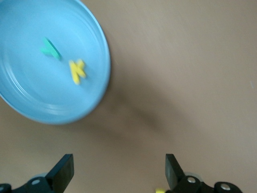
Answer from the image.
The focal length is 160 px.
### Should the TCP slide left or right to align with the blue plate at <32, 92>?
Easy: left.

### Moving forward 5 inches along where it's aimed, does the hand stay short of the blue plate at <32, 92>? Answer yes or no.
No

